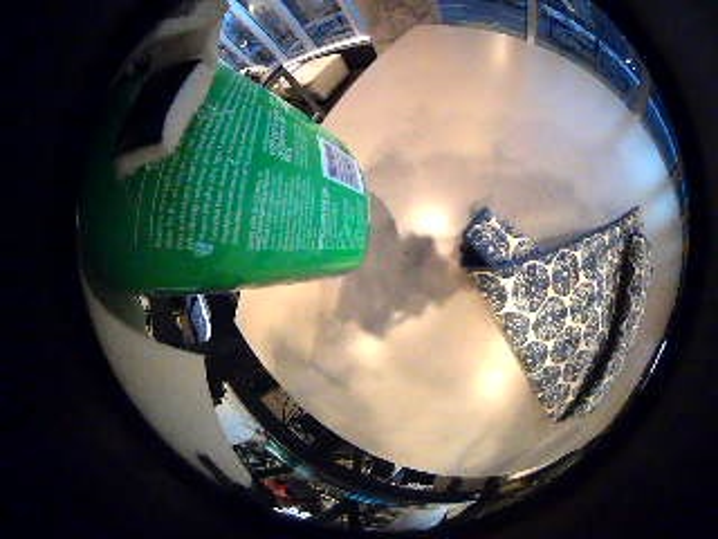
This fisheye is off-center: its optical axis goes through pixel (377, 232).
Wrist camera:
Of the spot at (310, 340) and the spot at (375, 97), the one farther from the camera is the spot at (375, 97).
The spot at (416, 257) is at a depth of 6.9 in.
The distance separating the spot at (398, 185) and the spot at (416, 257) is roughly 3.5 in.
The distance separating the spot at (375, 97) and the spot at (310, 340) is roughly 15.9 in.
